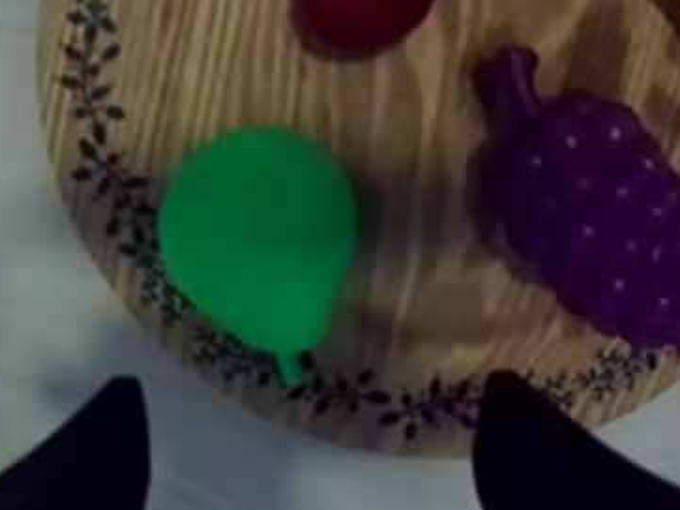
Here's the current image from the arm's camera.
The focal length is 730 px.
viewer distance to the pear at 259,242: 23.1 centimetres
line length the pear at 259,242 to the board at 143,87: 8.7 centimetres
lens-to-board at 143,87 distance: 26.7 centimetres
